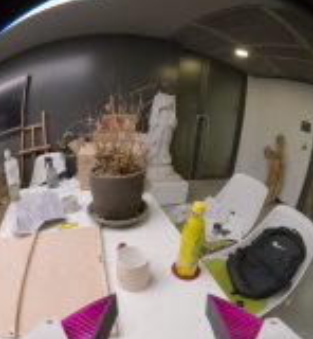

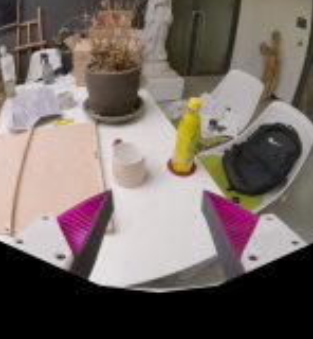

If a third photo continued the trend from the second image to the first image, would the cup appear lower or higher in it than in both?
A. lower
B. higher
A

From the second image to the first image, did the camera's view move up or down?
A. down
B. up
B

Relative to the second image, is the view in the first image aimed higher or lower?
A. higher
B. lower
A

